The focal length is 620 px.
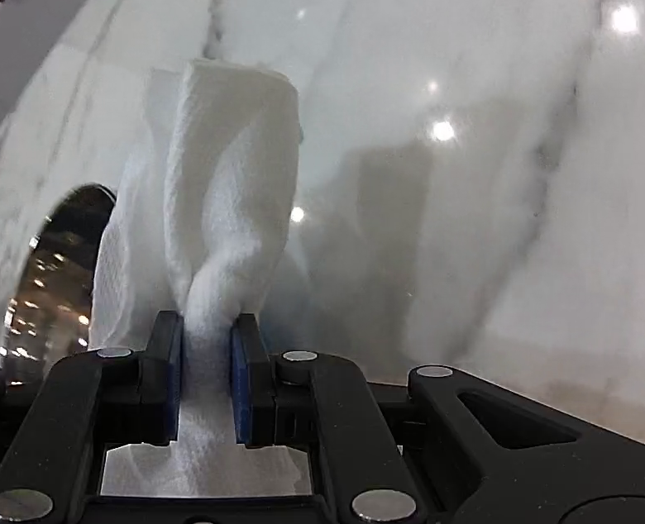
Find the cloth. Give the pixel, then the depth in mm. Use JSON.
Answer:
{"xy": [232, 186], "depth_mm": 135}

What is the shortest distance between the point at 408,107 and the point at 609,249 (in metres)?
0.090

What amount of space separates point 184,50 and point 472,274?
0.779 feet

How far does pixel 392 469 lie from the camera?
69 mm

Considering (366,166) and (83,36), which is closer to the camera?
(366,166)

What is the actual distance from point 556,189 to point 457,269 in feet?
0.124

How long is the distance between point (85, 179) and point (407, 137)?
0.279 metres

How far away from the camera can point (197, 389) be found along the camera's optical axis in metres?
0.128

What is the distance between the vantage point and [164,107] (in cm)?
13.8

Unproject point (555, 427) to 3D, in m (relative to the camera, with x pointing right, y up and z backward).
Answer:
(0.032, -0.023, -0.078)

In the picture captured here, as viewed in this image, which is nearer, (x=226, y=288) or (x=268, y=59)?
(x=226, y=288)

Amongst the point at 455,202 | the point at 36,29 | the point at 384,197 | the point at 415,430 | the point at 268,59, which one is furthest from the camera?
the point at 36,29

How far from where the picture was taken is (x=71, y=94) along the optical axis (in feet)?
1.558

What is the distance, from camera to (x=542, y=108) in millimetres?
169

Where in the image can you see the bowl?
(59, 277)

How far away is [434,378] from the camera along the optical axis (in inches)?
3.75

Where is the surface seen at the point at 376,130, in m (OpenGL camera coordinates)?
(0.020, 0.046, -0.217)

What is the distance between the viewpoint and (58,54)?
21.29 inches

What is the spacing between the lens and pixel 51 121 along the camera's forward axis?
0.502 metres
